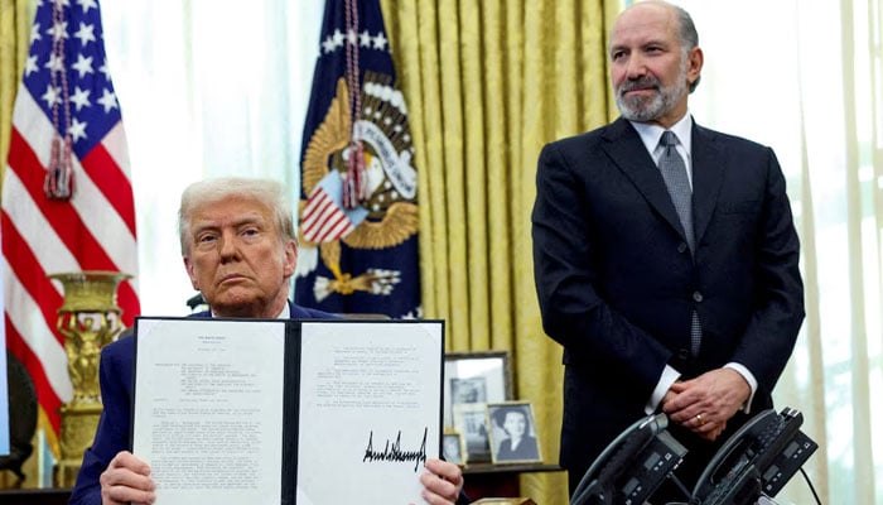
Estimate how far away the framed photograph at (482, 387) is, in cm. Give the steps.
Edges: (453, 353), (453, 427)
Actual size ≈ 29.2 cm
Size in pixels = 427 − 353 = 74 px
Focal length ≈ 1180 px
Depth = focal length × actual size / size in pixels = 1180 × 29.2 / 74 = 465.6 cm
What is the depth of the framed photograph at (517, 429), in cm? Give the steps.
Edges: (514, 401), (514, 464)
Actual size ≈ 23.2 cm
Size in pixels = 464 − 401 = 63 px
Depth = focal length × actual size / size in pixels = 1180 × 23.2 / 63 = 434.5 cm
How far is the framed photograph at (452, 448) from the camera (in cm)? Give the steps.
Edges: (453, 430), (453, 463)
Actual size ≈ 12.2 cm
Size in pixels = 463 − 430 = 33 px
Depth = focal length × actual size / size in pixels = 1180 × 12.2 / 33 = 436.2 cm
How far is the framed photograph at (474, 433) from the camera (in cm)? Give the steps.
Edges: (468, 403), (474, 463)
Actual size ≈ 22.4 cm
Size in pixels = √((474 − 468)² + (463 − 403)²) = 60 px
Depth = focal length × actual size / size in pixels = 1180 × 22.4 / 60 = 440.5 cm
